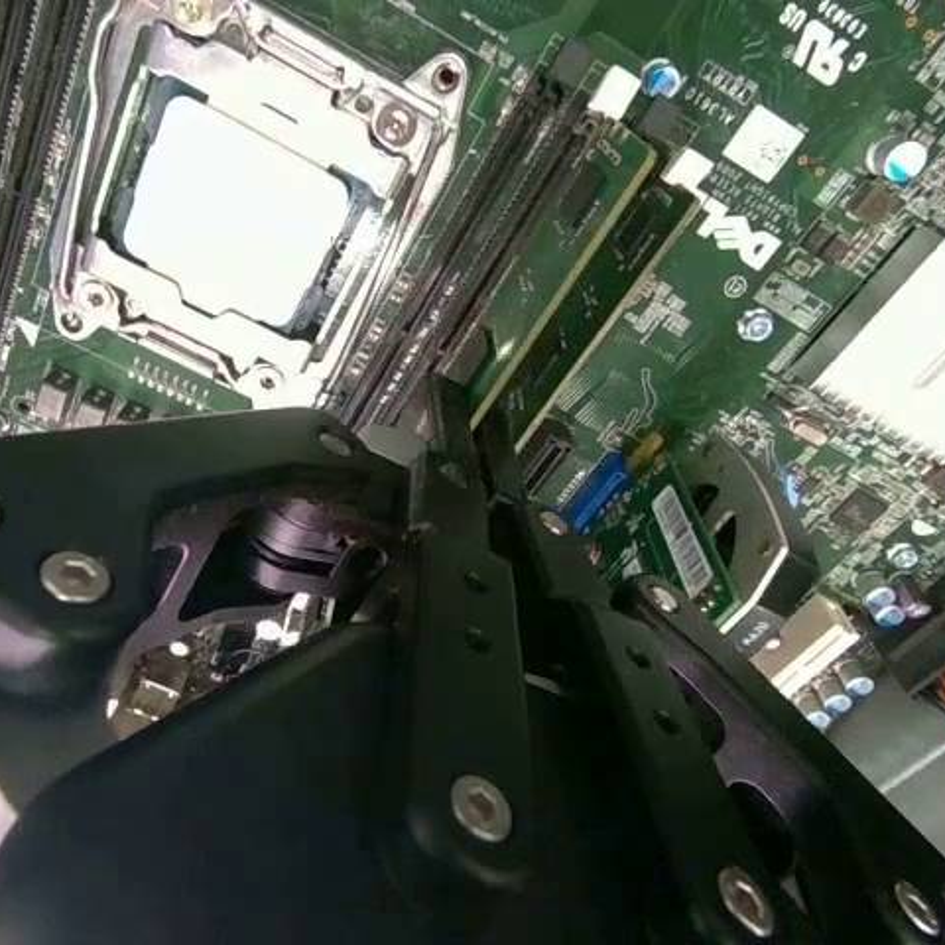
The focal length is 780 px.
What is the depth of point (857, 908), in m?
0.079
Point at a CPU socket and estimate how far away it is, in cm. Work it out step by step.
Location: (254, 186)
Edge pixels: (76, 162), (409, 244)
Apparent span = √((409 − 76)² + (244 − 162)²) = 343 px
Real span ≈ 7.7 cm
Depth = focal length × real span / apparent span = 780 × 7.7 / 343 = 17.5 cm
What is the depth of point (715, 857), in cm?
6.9
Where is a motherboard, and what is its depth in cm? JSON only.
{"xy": [709, 241], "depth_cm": 17.8}
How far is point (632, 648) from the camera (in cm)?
9.5
